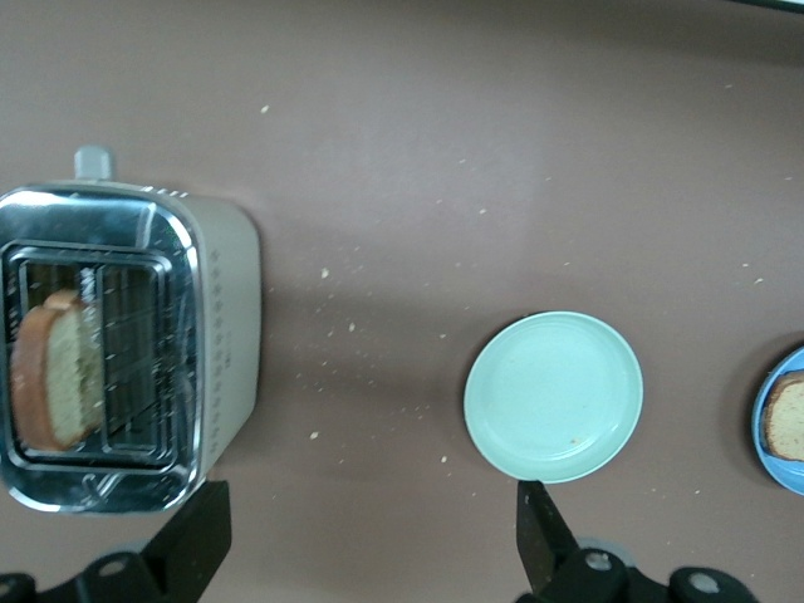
Query: Were the toaster at (160, 260) exchanged with an item placed at the very middle of the picture, in which direction, right or left, would the toaster at (160, 260) be carried?
Result: Right.
Query: To slide the toaster at (160, 260) away from the centre of the photo, which side of it should you push on, left or right?
Result: Right.
